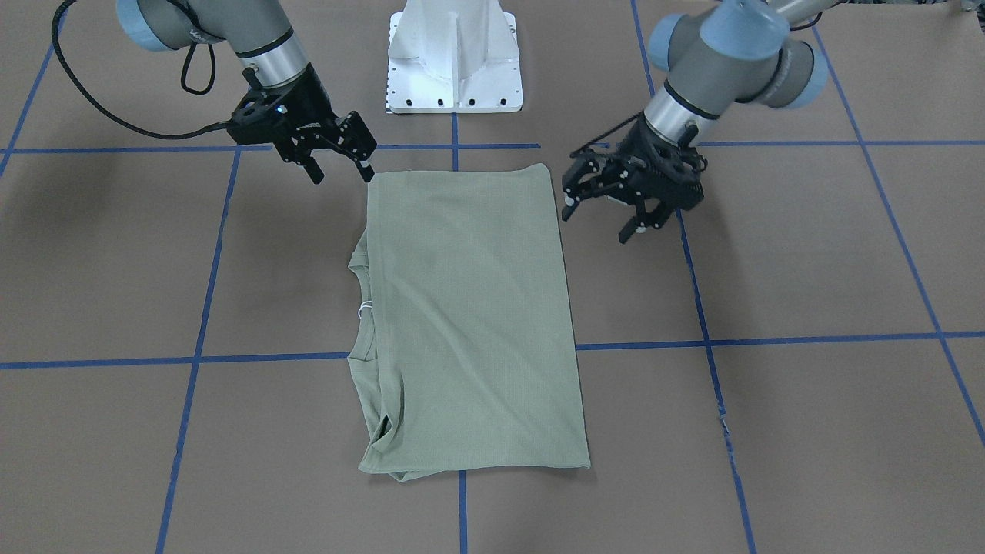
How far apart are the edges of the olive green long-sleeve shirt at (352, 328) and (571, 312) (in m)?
0.35
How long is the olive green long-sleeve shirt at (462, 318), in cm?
51.8
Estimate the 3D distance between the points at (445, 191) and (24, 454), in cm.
72.3
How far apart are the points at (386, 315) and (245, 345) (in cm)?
22.1
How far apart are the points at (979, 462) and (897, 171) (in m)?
0.54
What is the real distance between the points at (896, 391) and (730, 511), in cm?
35.0
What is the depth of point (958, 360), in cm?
86.4
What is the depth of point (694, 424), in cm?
80.5
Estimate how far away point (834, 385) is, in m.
0.84
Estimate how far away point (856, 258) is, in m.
0.94
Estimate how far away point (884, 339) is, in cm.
87.8
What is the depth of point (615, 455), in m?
0.78
